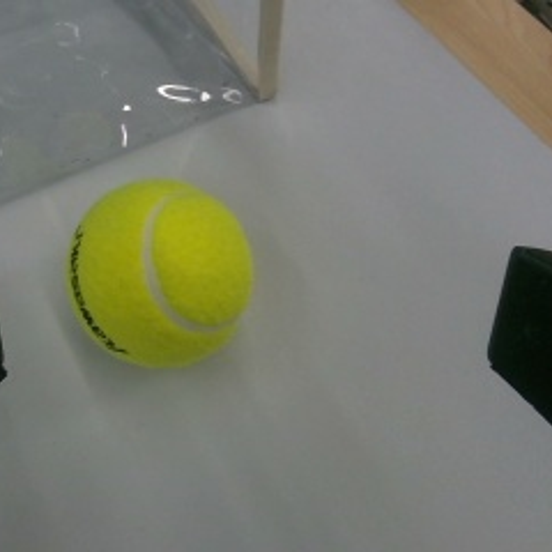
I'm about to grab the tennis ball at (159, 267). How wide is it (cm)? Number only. 6
